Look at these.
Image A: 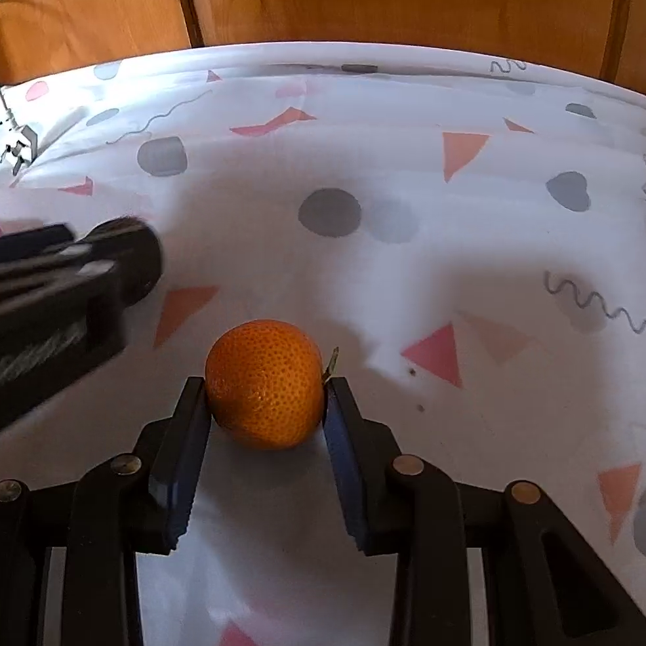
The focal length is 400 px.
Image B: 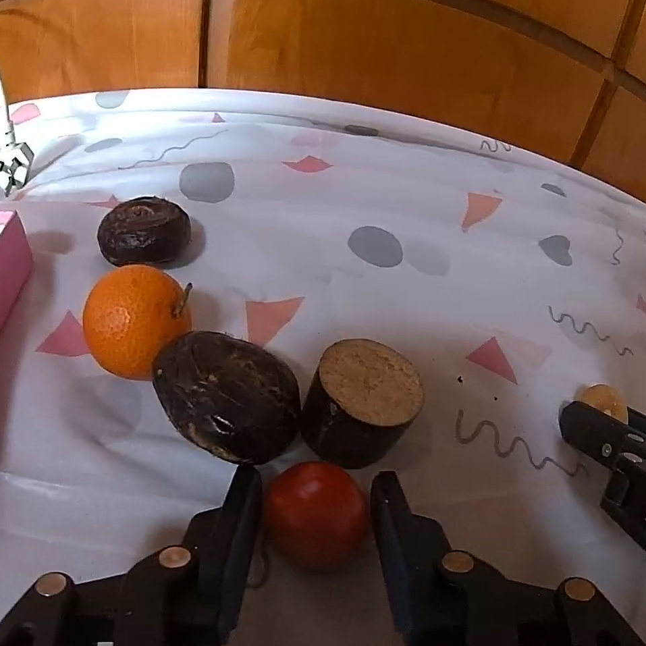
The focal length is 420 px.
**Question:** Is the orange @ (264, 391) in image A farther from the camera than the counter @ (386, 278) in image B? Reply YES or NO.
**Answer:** NO

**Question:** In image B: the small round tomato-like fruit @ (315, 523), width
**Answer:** 28 mm

